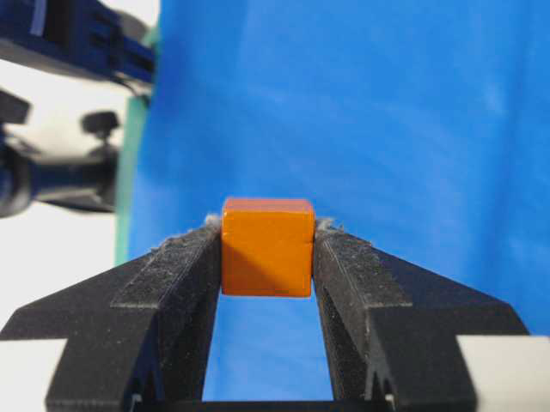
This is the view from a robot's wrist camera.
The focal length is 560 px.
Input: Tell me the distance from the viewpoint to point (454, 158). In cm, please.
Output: The depth of point (454, 158) is 34.7cm.
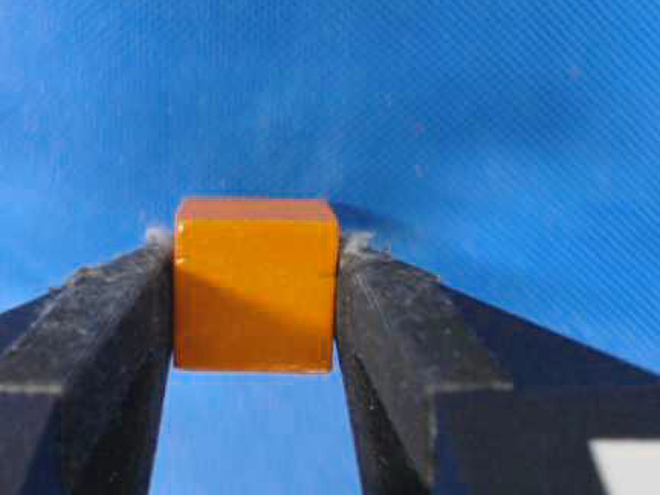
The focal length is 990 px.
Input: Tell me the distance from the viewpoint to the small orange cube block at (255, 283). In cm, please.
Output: The depth of the small orange cube block at (255, 283) is 15.3cm.
